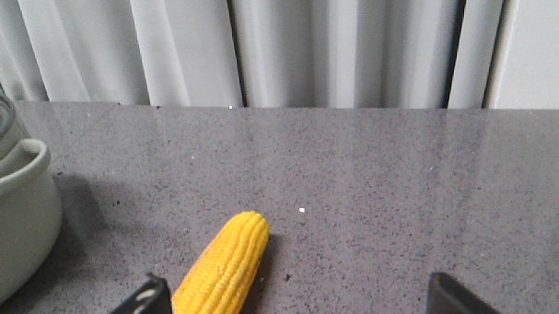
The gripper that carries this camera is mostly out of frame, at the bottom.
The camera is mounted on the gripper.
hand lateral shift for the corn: Left: 2.4 inches.
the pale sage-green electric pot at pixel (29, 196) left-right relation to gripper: Left.
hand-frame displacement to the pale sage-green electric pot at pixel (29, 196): Left: 8.7 inches, down: 2.9 inches, forward: 10.1 inches.
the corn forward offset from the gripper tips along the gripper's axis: 6.9 inches.
